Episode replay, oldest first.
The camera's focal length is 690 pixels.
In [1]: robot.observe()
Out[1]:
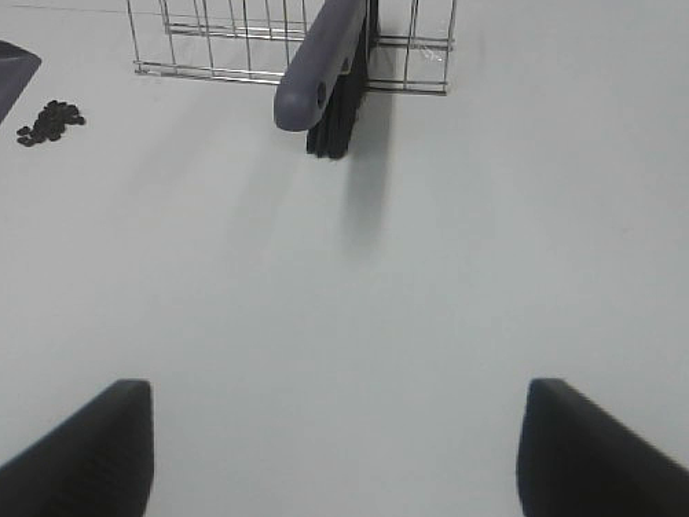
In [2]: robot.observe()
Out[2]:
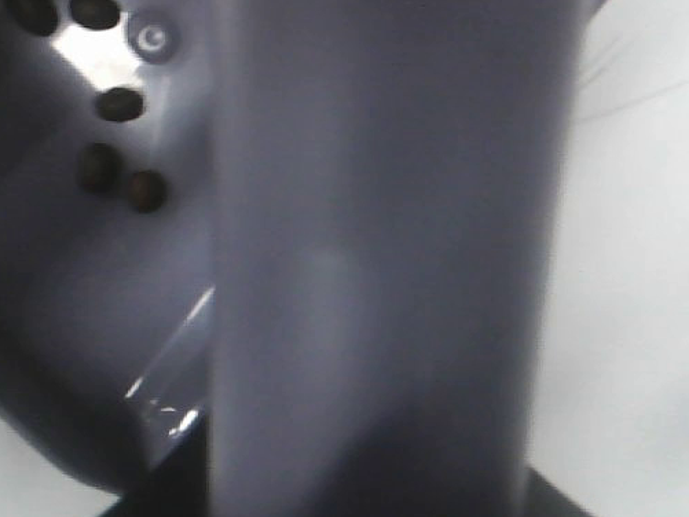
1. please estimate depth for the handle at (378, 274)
6.8 cm
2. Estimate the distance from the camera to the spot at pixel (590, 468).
17.5 cm
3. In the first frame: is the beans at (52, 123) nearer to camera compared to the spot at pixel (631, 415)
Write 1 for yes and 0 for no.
0
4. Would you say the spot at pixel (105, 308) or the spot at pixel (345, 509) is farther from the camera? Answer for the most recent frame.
the spot at pixel (105, 308)
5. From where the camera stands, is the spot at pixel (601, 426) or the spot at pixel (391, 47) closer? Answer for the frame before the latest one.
the spot at pixel (601, 426)
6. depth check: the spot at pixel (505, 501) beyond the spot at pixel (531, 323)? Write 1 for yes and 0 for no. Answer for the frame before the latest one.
0
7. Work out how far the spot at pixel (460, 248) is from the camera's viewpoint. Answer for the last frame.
7.0 cm
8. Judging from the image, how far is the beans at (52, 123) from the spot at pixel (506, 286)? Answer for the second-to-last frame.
41.3 cm
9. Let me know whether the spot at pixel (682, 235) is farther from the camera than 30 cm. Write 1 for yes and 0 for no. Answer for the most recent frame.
0
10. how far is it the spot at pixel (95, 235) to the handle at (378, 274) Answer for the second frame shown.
9.4 cm
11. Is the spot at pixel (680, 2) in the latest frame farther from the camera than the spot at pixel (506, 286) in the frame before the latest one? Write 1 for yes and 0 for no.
0
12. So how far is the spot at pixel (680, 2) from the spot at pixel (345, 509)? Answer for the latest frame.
13.8 cm
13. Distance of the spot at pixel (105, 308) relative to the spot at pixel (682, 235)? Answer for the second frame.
13.4 cm
